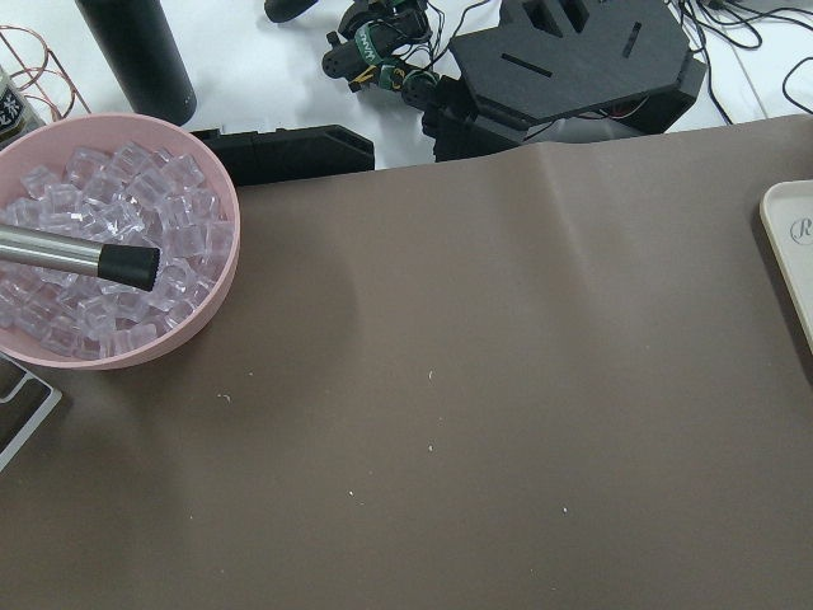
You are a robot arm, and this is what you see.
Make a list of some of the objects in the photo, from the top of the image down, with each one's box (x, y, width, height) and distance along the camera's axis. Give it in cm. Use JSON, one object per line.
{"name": "black cylinder", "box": [76, 0, 121, 125], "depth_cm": 56.4}
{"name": "glass jar", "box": [0, 66, 44, 83], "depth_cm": 50.2}
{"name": "pink bowl", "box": [0, 113, 240, 257], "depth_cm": 44.8}
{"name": "clear plastic ice cube", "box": [107, 141, 43, 41], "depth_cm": 46.2}
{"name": "clear plastic ice cube", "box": [66, 146, 45, 43], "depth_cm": 46.1}
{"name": "clear plastic ice cube", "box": [161, 155, 45, 38], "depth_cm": 46.0}
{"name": "clear plastic ice cube", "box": [20, 165, 40, 35], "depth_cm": 44.4}
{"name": "clear plastic ice cube", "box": [124, 168, 47, 42], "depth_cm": 46.0}
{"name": "clear plastic ice cube", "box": [83, 172, 40, 35], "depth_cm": 45.8}
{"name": "clear plastic ice cube", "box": [46, 183, 35, 31], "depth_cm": 44.0}
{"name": "clear plastic ice cube", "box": [184, 188, 37, 33], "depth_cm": 46.4}
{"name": "clear plastic ice cube", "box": [5, 198, 38, 29], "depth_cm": 42.9}
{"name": "clear plastic ice cube", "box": [205, 221, 29, 37], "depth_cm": 45.3}
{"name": "metal muddler", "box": [0, 225, 160, 66], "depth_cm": 40.9}
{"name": "clear plastic ice cube", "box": [165, 225, 41, 33], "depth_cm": 45.8}
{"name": "clear plastic ice cube", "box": [114, 292, 36, 31], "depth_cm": 44.2}
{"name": "clear plastic ice cube", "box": [166, 301, 28, 27], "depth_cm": 44.2}
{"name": "clear plastic ice cube", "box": [41, 315, 43, 42], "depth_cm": 43.2}

